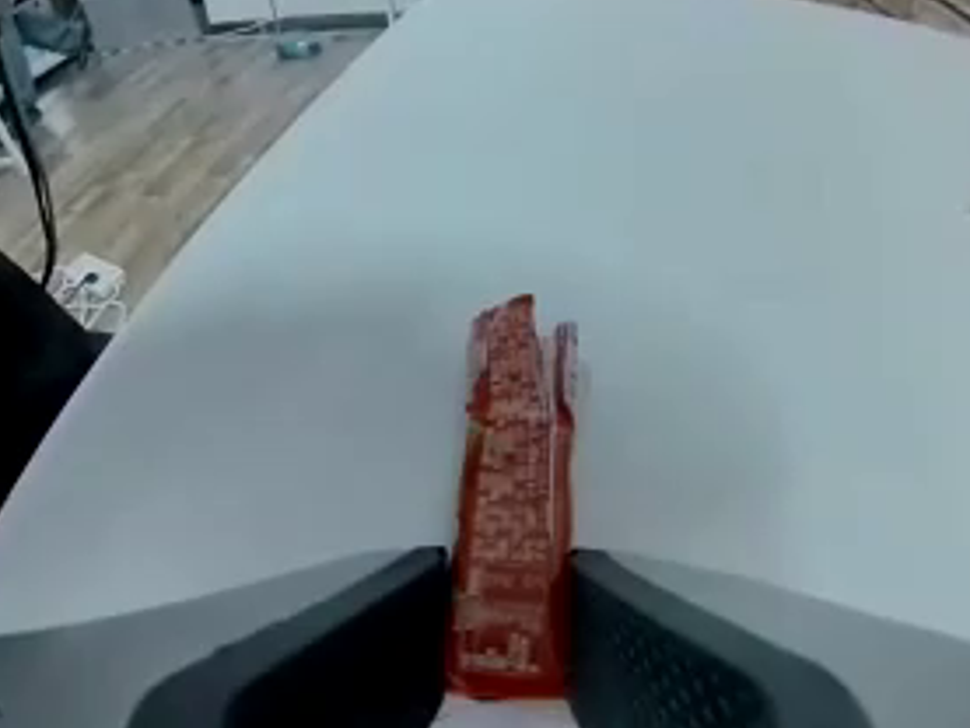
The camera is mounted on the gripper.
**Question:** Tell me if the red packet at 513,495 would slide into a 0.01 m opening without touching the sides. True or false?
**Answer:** false

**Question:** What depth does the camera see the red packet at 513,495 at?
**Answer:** 0.110 m

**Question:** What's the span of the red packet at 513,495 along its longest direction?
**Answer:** 0.092 m

